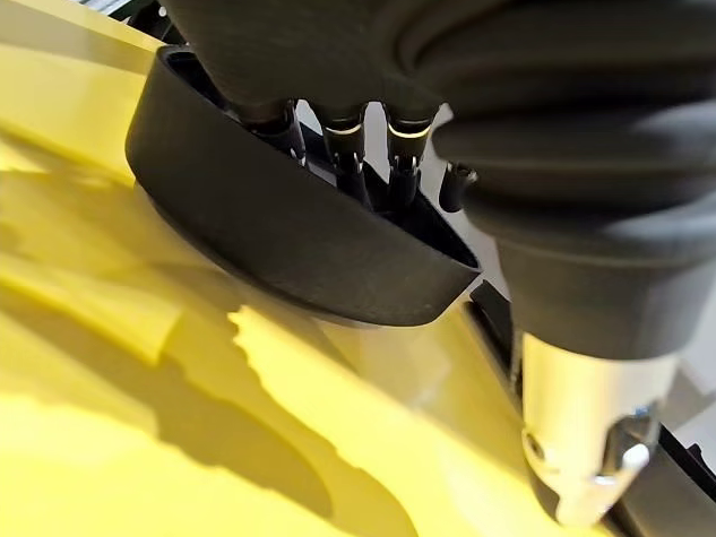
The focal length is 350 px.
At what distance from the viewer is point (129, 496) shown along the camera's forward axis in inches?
2.41

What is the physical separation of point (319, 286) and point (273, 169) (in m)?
0.04

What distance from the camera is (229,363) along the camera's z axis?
0.330 ft

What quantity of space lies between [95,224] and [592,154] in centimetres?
12.8

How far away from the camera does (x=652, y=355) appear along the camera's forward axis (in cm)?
5.9

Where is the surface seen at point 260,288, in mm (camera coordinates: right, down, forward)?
(-34, 7, 126)

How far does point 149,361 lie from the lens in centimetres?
8.6

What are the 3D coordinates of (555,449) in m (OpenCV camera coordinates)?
(0.044, 0.041, 0.076)

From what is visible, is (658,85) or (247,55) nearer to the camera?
(658,85)

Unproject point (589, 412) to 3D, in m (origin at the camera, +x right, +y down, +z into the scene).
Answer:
(0.046, 0.029, 0.068)

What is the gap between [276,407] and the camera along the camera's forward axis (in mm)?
99

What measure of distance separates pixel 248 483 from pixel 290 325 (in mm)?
62

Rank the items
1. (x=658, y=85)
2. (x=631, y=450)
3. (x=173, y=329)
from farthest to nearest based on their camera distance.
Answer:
(x=173, y=329) → (x=631, y=450) → (x=658, y=85)

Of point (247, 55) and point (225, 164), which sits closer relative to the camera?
point (247, 55)

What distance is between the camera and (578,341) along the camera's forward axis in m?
0.06

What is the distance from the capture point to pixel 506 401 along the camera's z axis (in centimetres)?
22.0

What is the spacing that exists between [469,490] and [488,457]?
0.105ft

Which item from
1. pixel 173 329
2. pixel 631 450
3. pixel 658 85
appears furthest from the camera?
pixel 173 329

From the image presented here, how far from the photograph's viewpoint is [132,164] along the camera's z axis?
126 mm

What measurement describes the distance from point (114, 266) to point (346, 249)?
0.07 m

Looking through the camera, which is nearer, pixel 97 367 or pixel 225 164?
pixel 97 367

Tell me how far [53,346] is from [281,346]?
6.0 cm

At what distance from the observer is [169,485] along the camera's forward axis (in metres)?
0.07
